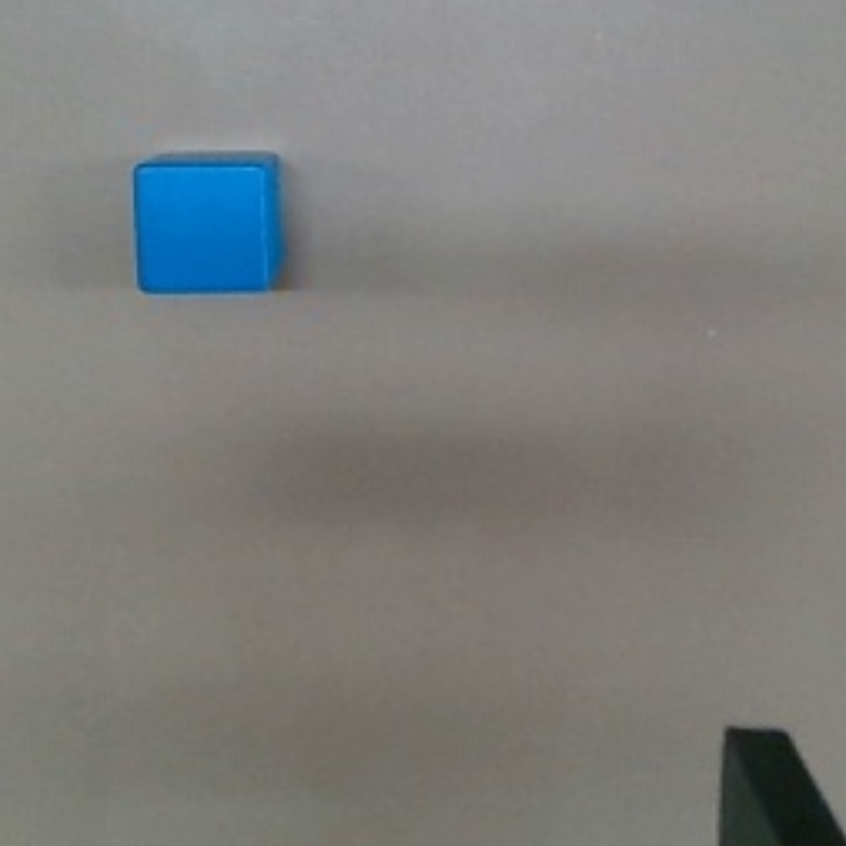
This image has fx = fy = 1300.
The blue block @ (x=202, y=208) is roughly 0.055 m across.
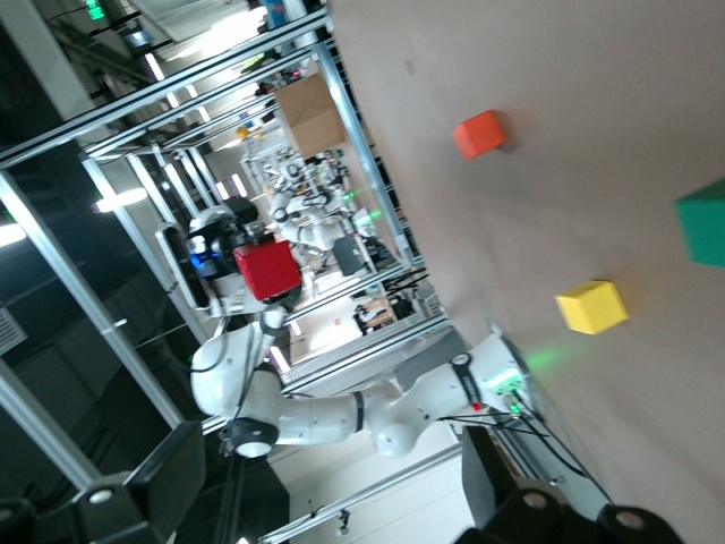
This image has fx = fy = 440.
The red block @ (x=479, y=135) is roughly 0.064 m across.
